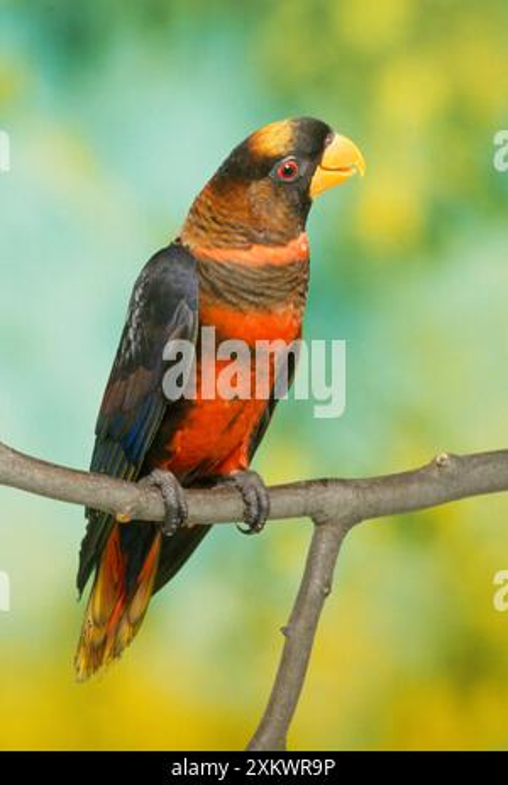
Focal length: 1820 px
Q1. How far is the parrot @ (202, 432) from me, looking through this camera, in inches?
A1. 27.1 in

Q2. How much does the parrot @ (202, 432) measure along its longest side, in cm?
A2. 23.0 cm

